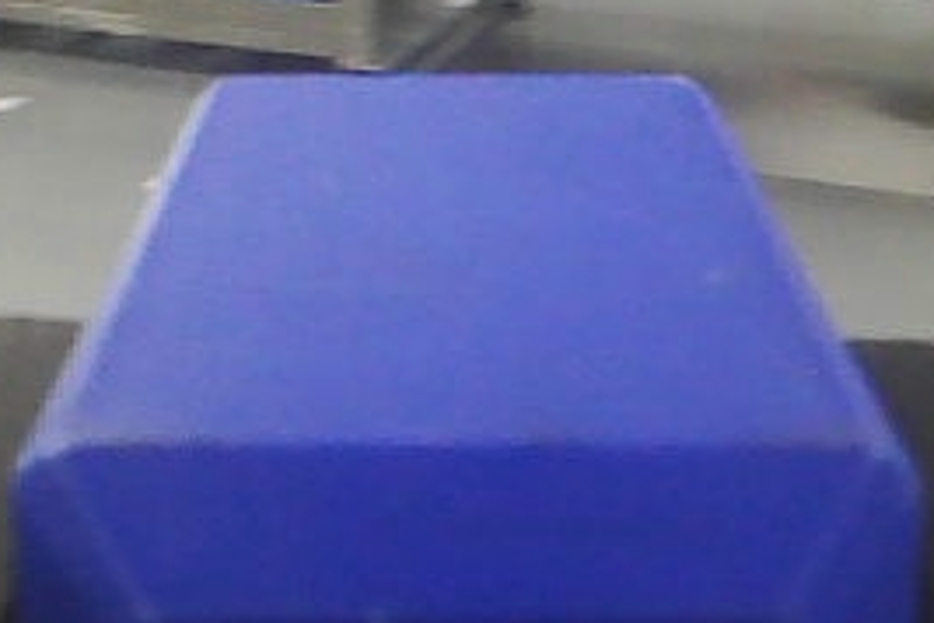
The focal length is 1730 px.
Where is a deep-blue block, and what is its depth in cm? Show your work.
Location: (467, 502)
Opposite edges: (19, 535), (918, 535)
Size in the image = 918 - 19 = 899 px
Actual size ≈ 4.3 cm
Distance from the camera = focal length · actual size / size in the image = 1730 · 4.3 / 899 = 8.3 cm
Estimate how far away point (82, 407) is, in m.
0.09
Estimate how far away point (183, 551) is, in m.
0.08
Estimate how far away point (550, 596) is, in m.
0.08
